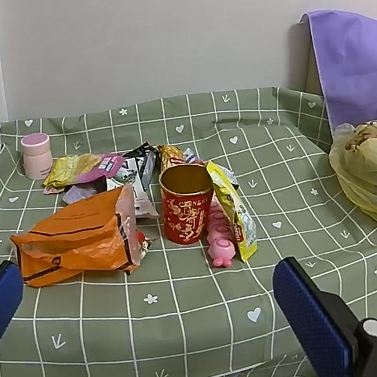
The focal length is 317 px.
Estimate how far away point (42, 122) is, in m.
0.566
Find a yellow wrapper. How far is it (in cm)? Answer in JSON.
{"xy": [234, 212], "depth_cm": 33.3}
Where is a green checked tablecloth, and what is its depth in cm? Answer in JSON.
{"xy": [149, 312], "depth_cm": 29.3}
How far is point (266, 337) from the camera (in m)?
0.276
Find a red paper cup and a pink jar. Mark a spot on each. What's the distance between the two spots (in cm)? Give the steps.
Red paper cup: pixel (187, 204), depth ≈ 34.2 cm
Pink jar: pixel (36, 155), depth ≈ 48.5 cm
Difference across the image ≈ 23.0 cm
Depth difference = 48.5 − 34.2 = 14.3 cm
Total distance = √(difference across the image² + depth difference²) = √(23.0² + 14.3²) = 27.1 cm
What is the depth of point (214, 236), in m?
0.363
